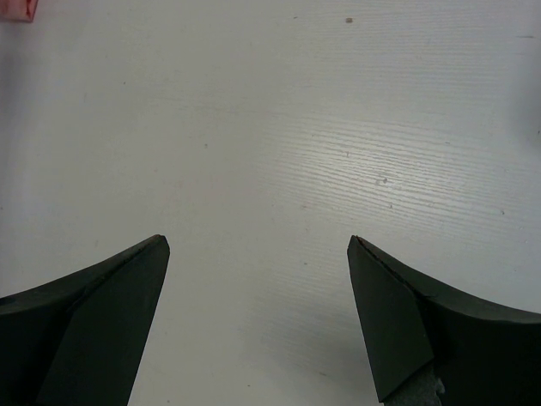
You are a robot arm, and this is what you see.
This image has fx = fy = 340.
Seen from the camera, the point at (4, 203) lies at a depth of 19in.
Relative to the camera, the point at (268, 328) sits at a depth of 12in.
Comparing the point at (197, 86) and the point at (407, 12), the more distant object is the point at (197, 86).
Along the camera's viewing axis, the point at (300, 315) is 12in out.
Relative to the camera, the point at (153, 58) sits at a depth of 16in.
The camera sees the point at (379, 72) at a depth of 12in.
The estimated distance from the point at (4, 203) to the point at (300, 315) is 18in.
